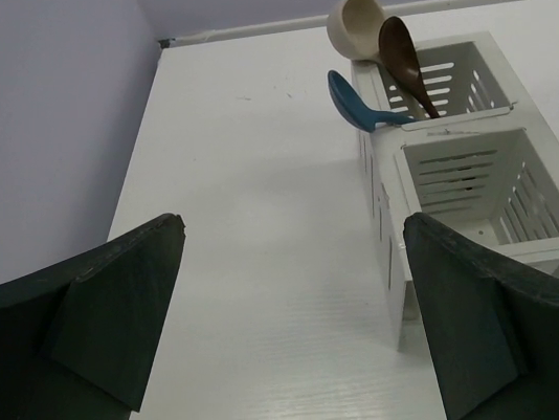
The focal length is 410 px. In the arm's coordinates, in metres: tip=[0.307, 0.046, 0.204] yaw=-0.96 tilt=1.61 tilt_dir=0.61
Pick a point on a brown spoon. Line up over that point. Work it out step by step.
Brown spoon: pixel (396, 47)
Going straight down, the gripper lands at: (338, 372)
Offset right in the image ≈ 0.063 m
Offset up in the image ≈ 0.172 m
Image right, in the arm's axes = (cos(yaw), sin(yaw)) = (cos(-0.96), sin(-0.96)) = (0.574, -0.819)
Image up, in the arm's axes = (-sin(yaw), cos(yaw)) = (0.819, 0.574)
Move = offset right × image right + offset up × image up = 0.063 × (0.574, -0.819) + 0.172 × (0.819, 0.574) = (0.177, 0.047) m
Goal = tip + move = (0.307, 0.046) + (0.177, 0.047) = (0.484, 0.093) m
Distance to move = √(0.177² + 0.047²) = 0.183 m
Lined up to begin with (within 0.02 m)? 0.183 ≥ 0.02, so no
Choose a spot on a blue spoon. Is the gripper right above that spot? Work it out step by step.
Blue spoon: pixel (350, 105)
Going straight down, the gripper lands at: (338, 372)
Offset right in the image ≈ 0.026 m
Offset up in the image ≈ 0.087 m
Image right, in the arm's axes = (cos(yaw), sin(yaw)) = (cos(-0.96), sin(-0.96)) = (0.574, -0.819)
Image up, in the arm's axes = (-sin(yaw), cos(yaw)) = (0.819, 0.574)
Move = offset right × image right + offset up × image up = 0.026 × (0.574, -0.819) + 0.087 × (0.819, 0.574) = (0.086, 0.029) m
Goal = tip + move = (0.307, 0.046) + (0.086, 0.029) = (0.393, 0.075) m
Distance to move = √(0.086² + 0.029²) = 0.091 m
Lined up (within 0.02 m)? 0.091 ≥ 0.02, so no
